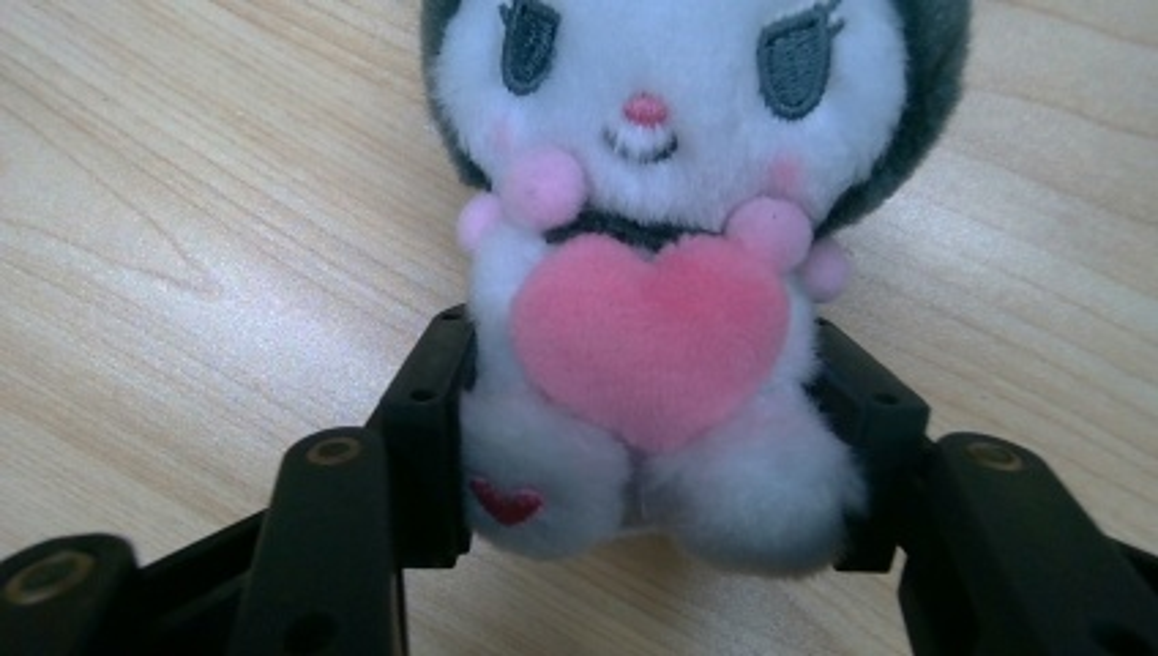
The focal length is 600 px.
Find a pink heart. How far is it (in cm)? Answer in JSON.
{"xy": [648, 337], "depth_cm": 6.2}
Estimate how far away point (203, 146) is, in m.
0.115
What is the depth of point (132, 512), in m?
0.120
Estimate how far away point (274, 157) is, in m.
0.115
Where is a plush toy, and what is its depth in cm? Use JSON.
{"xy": [678, 132], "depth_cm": 6.1}
